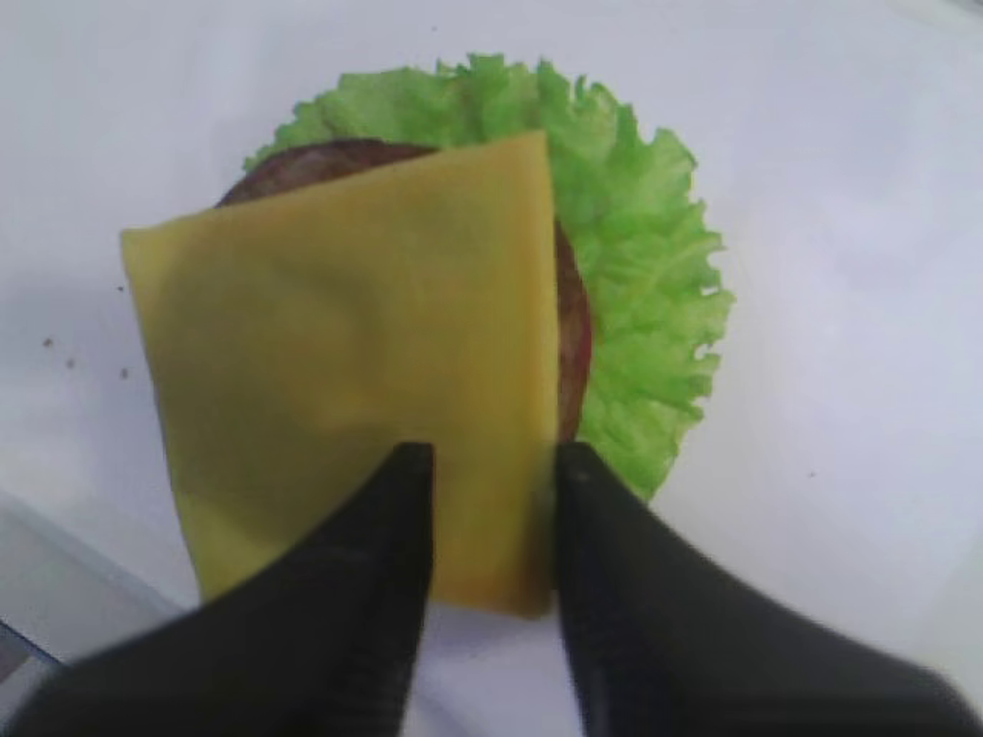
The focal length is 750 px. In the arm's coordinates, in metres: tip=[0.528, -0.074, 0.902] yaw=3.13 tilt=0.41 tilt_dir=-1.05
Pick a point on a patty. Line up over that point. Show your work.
Patty: at (287, 169)
Going straight down, the gripper lands at: (493, 498)
Offset right in the image ≈ -0.047 m
Offset up in the image ≈ 0.059 m
Image right, in the arm's axes = (cos(yaw), sin(yaw)) = (cos(3.13), sin(3.13)) = (-1.000, 0.012)
Image up, in the arm's axes = (-sin(yaw), cos(yaw)) = (-0.012, -1.000)
Move = offset right × image right + offset up × image up = -0.047 × (-1.000, 0.012) + 0.059 × (-0.012, -1.000) = (0.046, -0.060) m
Target = tip + move = (0.528, -0.074) + (0.046, -0.060) = (0.574, -0.134) m
Distance to move = √(0.046² + (-0.060)²) = 0.076 m
Lined up to begin with (within 0.02 m)? 0.076 ≥ 0.02, so no
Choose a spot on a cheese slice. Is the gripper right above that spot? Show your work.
Cheese slice: at (329, 323)
Going straight down, the gripper lands at: (493, 498)
Offset right in the image ≈ -0.028 m
Offset up in the image ≈ 0.029 m
Image right, in the arm's axes = (cos(yaw), sin(yaw)) = (cos(3.13), sin(3.13)) = (-1.000, 0.012)
Image up, in the arm's axes = (-sin(yaw), cos(yaw)) = (-0.012, -1.000)
Move = offset right × image right + offset up × image up = -0.028 × (-1.000, 0.012) + 0.029 × (-0.012, -1.000) = (0.028, -0.029) m
Target = tip + move = (0.528, -0.074) + (0.028, -0.029) = (0.556, -0.103) m
Distance to move = √(0.028² + (-0.029)²) = 0.040 m
Lined up (within 0.02 m)? 0.040 ≥ 0.02, so no
